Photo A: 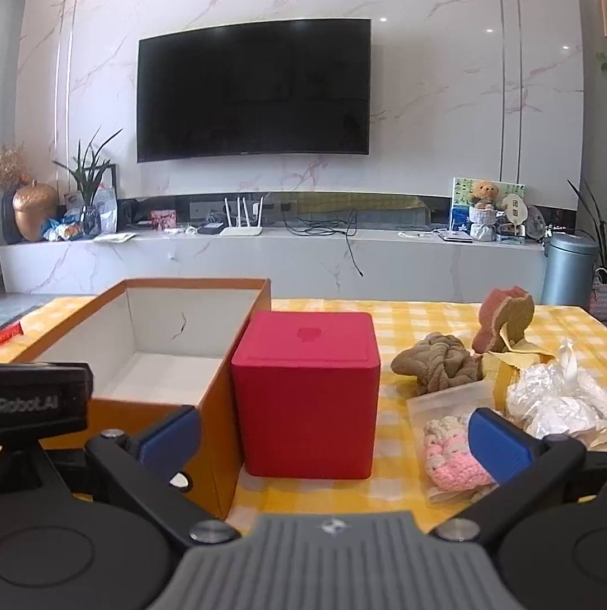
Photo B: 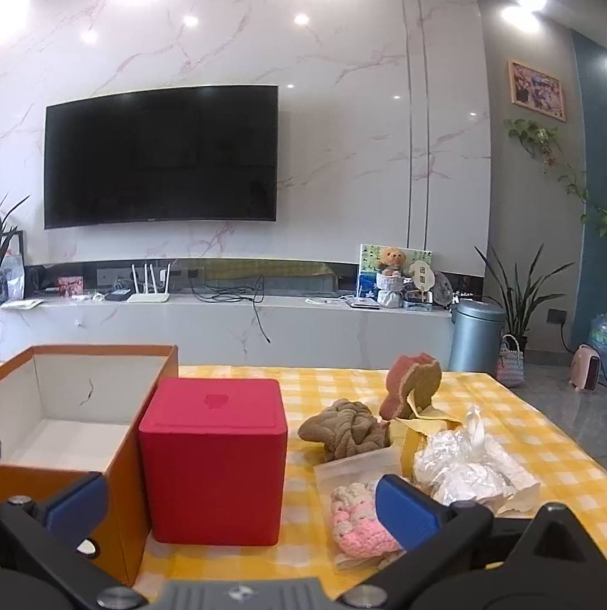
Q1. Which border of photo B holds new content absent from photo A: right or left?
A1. right

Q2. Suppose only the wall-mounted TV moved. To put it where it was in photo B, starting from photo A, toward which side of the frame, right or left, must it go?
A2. left

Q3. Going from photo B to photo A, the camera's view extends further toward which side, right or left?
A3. left

